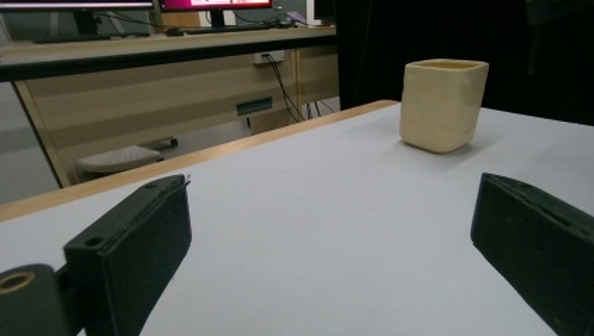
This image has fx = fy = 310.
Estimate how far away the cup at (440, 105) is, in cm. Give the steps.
Actual size ~ 9.8 cm
Edge pixels: (401, 101), (479, 109)
Apparent size = sqrt((479 - 401)**2 + (109 - 101)**2) = 78 px
Distance from the camera = focal length * actual size / apparent size = 310 * 9.8 / 78 = 38.9 cm
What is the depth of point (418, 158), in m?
0.392
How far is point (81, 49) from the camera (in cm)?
103.3
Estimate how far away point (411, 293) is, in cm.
20.4
